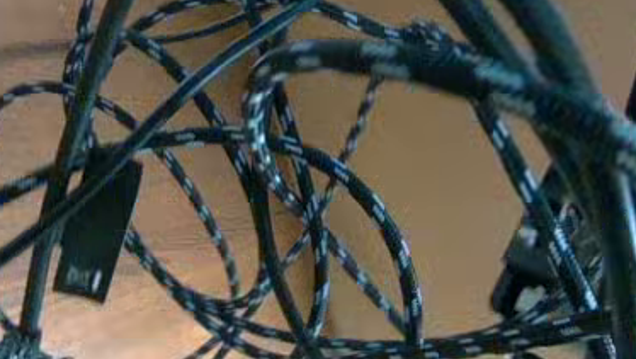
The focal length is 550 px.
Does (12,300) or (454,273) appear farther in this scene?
(454,273)

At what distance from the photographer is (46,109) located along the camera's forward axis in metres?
0.498

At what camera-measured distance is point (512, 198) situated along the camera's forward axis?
824 millimetres

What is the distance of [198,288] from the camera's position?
63.0 centimetres

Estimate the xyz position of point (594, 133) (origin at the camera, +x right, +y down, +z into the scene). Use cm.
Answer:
(3.5, -0.6, 7.2)

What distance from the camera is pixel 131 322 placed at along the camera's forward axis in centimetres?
52.5

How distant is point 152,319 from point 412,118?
50.4cm

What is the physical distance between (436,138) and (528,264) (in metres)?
0.643

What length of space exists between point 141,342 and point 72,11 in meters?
0.351

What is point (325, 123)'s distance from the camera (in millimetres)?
919

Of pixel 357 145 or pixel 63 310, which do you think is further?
pixel 357 145

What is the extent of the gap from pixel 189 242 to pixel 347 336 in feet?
1.368

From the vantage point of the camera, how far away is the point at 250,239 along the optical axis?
772mm

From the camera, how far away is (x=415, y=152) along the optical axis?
2.849 ft

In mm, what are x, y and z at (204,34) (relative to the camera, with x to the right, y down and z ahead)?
(-166, -211, 797)

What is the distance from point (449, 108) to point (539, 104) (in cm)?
79.7

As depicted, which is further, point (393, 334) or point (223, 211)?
point (393, 334)

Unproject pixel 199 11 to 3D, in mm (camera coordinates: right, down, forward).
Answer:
(-177, -250, 812)

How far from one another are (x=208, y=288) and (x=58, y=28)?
1.086 ft

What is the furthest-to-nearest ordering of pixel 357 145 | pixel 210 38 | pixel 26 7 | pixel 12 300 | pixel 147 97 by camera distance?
pixel 357 145, pixel 210 38, pixel 147 97, pixel 26 7, pixel 12 300

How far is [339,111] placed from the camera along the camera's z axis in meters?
0.907

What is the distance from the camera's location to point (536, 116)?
7.3 centimetres

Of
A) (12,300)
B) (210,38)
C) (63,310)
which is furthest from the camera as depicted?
(210,38)
